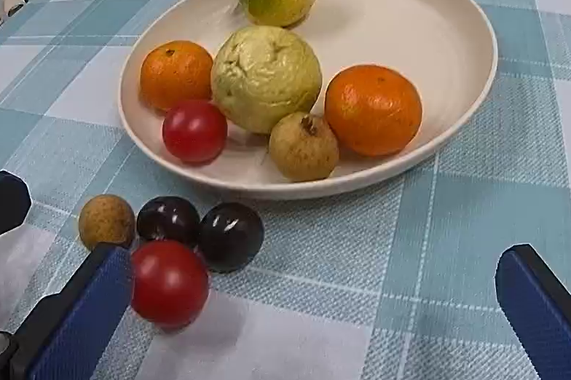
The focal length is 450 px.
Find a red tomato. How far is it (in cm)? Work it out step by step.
Position in the image: (194, 127)
Opposite edges: (162, 131), (226, 131)
Apparent span = 226 − 162 = 64 px
True span ≈ 3.0 cm
Depth = focal length × true span ÷ apparent span = 450 × 3.0 ÷ 64 = 21.1 cm
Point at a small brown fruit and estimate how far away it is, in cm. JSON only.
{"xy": [105, 216], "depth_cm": 16.6}
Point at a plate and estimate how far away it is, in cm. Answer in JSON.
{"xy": [397, 16], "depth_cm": 27.7}
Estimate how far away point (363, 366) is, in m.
0.137
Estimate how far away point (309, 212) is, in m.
0.187
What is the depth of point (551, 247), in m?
0.159
